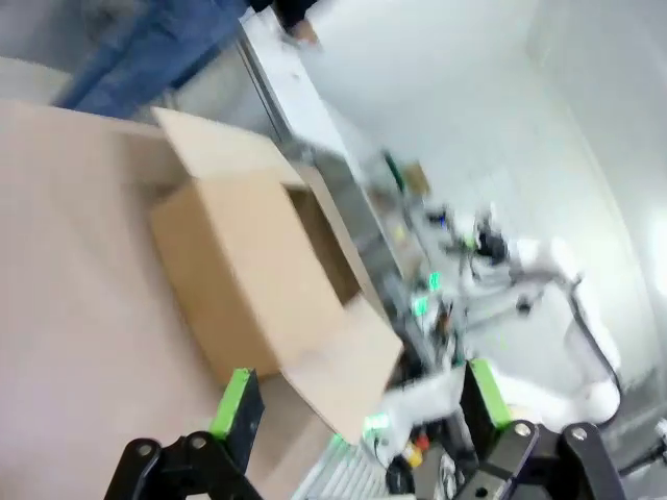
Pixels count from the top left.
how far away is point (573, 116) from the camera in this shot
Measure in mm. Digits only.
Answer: 2562
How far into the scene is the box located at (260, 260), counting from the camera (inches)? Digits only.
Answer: 17.5
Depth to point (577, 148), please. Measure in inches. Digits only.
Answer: 102.3
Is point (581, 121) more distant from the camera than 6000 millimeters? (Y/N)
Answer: N.
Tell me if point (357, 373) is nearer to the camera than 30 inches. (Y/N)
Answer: Y.
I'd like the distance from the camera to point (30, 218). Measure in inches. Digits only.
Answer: 11.6
